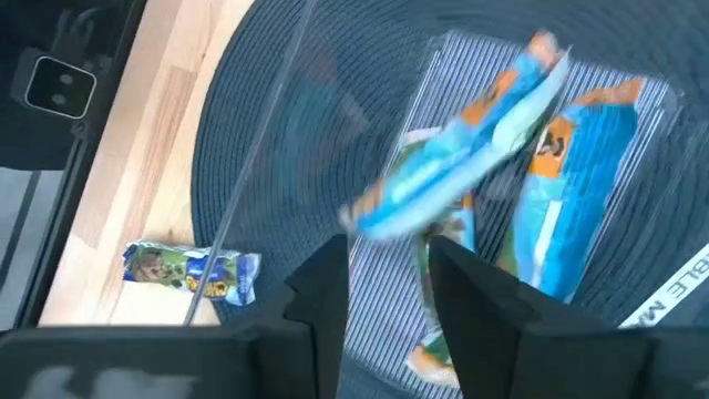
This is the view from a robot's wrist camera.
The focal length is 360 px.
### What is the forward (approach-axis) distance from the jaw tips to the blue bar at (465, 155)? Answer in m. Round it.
0.07 m.

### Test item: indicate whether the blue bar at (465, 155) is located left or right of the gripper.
Right.

